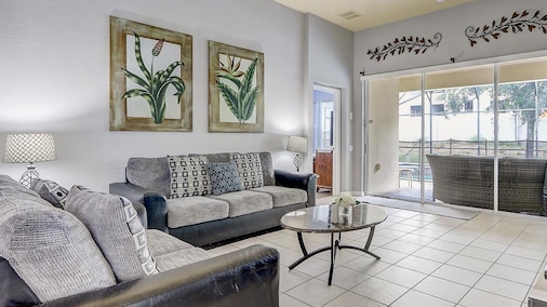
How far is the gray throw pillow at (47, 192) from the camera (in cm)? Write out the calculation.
Edge pixels: (33, 180), (65, 201)
Physical span ≈ 21.4 cm
Apparent span = sqrt((65 - 33)^2 + (201 - 180)^2) = 38 px
Focal length ≈ 340 px
Distance = focal length * physical span / apparent span = 340 * 21.4 / 38 = 191.5 cm
